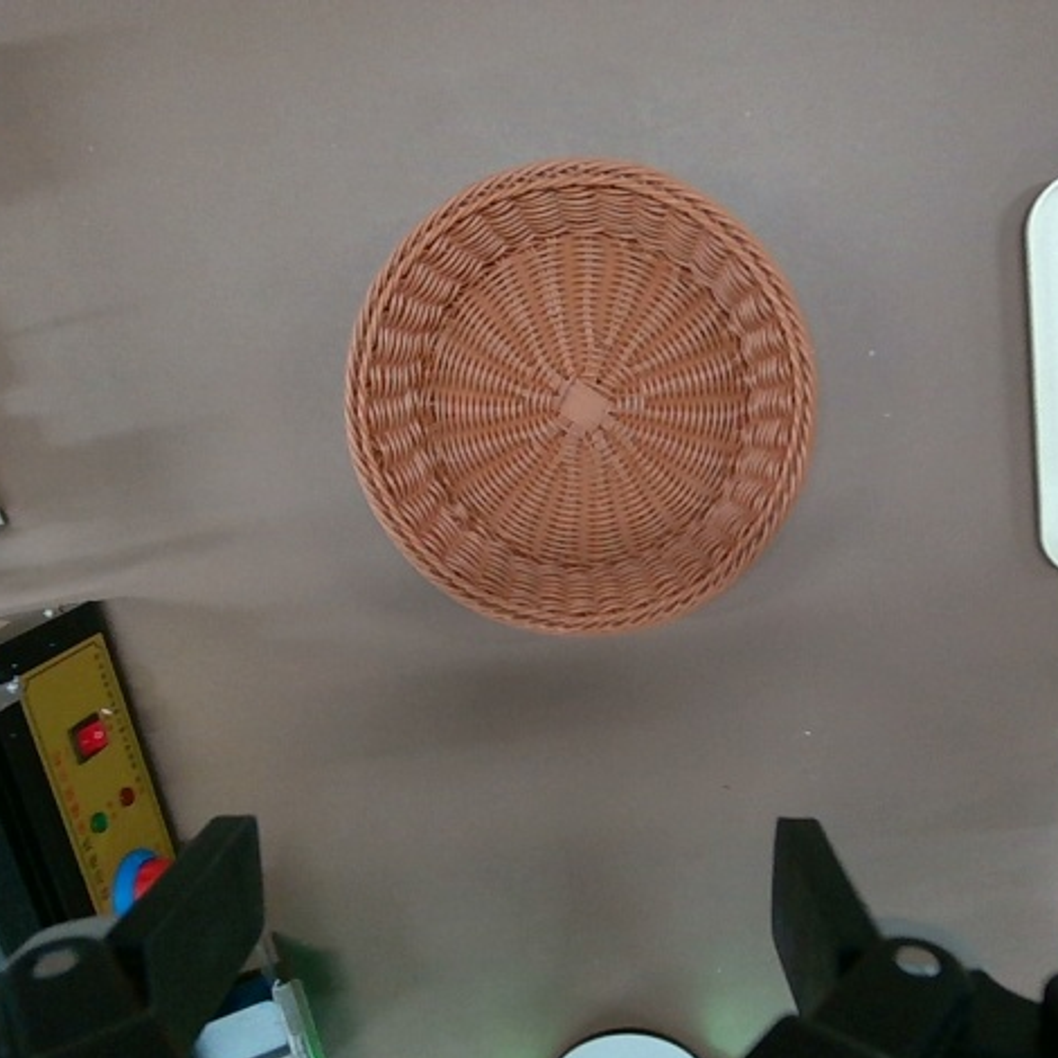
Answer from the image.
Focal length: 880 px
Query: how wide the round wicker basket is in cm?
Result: 28.9 cm
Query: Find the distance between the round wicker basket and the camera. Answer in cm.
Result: 57.9 cm
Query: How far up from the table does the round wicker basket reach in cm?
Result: 5.4 cm
